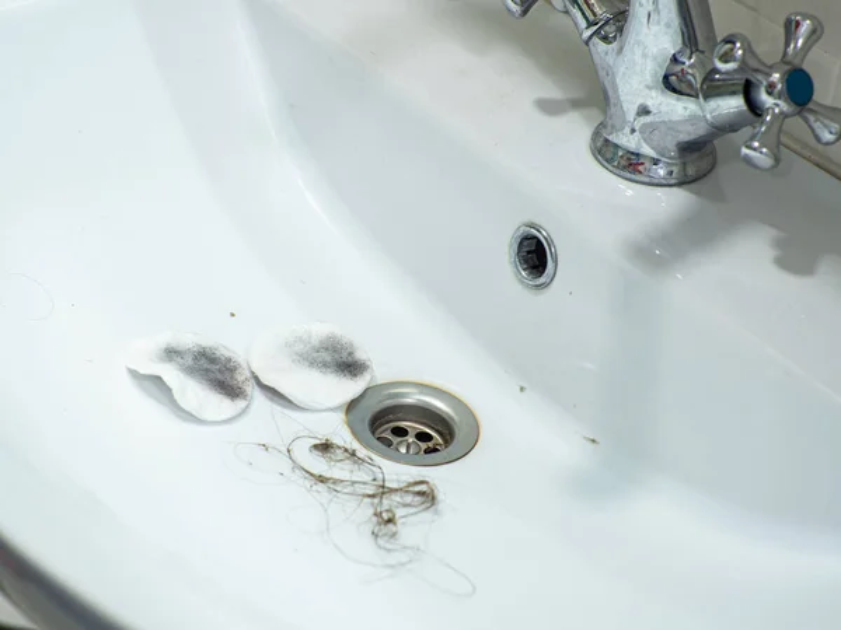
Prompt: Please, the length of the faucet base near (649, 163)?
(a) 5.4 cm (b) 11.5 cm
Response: (a) 5.4 cm

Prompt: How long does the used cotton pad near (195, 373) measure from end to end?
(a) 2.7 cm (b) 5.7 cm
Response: (b) 5.7 cm

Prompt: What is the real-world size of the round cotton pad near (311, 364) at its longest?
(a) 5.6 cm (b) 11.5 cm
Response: (a) 5.6 cm

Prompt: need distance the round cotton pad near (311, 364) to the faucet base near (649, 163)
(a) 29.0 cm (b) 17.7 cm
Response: (b) 17.7 cm

